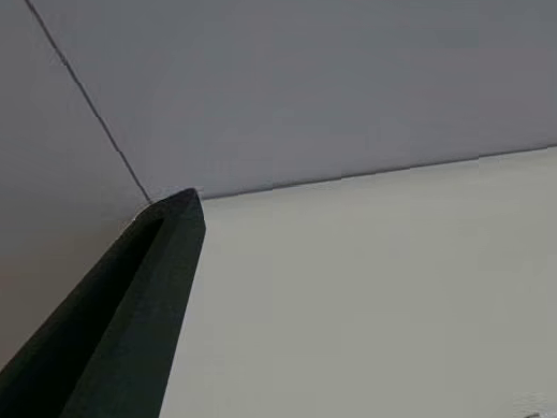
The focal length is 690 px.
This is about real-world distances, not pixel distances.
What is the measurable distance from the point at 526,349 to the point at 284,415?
0.173 m

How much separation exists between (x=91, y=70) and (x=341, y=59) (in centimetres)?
18.9

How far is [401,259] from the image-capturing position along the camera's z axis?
54.4cm

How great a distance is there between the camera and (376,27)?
20.24 inches

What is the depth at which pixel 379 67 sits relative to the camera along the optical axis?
0.540 meters

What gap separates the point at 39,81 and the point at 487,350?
0.393 m

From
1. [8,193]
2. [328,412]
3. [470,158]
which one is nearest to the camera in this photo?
[328,412]

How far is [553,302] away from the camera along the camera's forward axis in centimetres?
47.3

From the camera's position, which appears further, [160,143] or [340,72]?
[160,143]

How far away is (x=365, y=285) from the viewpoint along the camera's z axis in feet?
1.763

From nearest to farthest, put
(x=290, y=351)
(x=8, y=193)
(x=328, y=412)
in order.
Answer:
(x=328, y=412)
(x=290, y=351)
(x=8, y=193)

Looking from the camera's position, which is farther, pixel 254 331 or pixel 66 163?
pixel 66 163

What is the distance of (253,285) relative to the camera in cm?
57.3

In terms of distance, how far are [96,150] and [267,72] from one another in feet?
0.558

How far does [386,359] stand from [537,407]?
111mm

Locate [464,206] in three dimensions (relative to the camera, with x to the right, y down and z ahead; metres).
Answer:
(0.155, -0.002, 0.563)

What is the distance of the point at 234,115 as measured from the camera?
58.7 centimetres

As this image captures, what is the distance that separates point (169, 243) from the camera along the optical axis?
10.9cm

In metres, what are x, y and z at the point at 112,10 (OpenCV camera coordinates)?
(-0.113, -0.139, 0.525)

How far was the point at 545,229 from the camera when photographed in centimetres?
52.1

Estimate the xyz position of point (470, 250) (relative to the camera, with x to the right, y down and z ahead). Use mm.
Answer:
(151, 33, 530)

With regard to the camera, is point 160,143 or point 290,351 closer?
point 290,351

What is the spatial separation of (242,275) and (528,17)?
0.304 m
